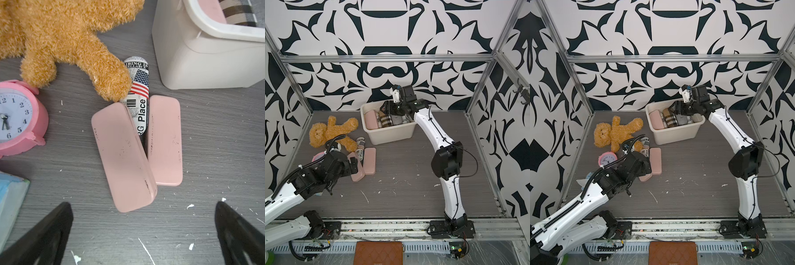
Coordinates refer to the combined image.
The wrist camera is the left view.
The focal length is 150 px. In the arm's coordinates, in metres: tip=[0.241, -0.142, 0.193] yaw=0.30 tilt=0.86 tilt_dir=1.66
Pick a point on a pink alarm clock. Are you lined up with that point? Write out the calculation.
Pink alarm clock: at (1, 119)
Spot straight below the gripper: (117, 197)
Offset right in the picture ≈ -0.178 m
Offset up in the picture ≈ 0.102 m
Picture right, in the arm's axes = (cos(yaw), sin(yaw)) = (cos(0.30), sin(0.30)) = (0.955, 0.296)
Picture up, in the arm's axes = (-sin(yaw), cos(yaw)) = (-0.296, 0.955)
Move = offset right × picture right + offset up × picture up = -0.178 × (0.955, 0.296) + 0.102 × (-0.296, 0.955) = (-0.200, 0.045) m
New position = tip + move = (0.241, -0.142) + (-0.200, 0.045) = (0.041, -0.097) m
Length of the move = √((-0.200)² + 0.045²) = 0.205 m
Lined up (within 0.02 m)? 0.205 ≥ 0.02, so no
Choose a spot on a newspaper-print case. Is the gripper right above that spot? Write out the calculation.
Newspaper-print case: at (140, 91)
Spot straight below the gripper: (117, 197)
Offset right in the picture ≈ 0.035 m
Offset up in the picture ≈ 0.177 m
Picture right, in the arm's axes = (cos(yaw), sin(yaw)) = (cos(0.30), sin(0.30)) = (0.955, 0.296)
Picture up, in the arm's axes = (-sin(yaw), cos(yaw)) = (-0.296, 0.955)
Move = offset right × picture right + offset up × picture up = 0.035 × (0.955, 0.296) + 0.177 × (-0.296, 0.955) = (-0.019, 0.179) m
New position = tip + move = (0.241, -0.142) + (-0.019, 0.179) = (0.222, 0.037) m
Length of the move = √((-0.019)² + 0.179²) = 0.180 m
Lined up (within 0.02 m)? 0.180 ≥ 0.02, so no
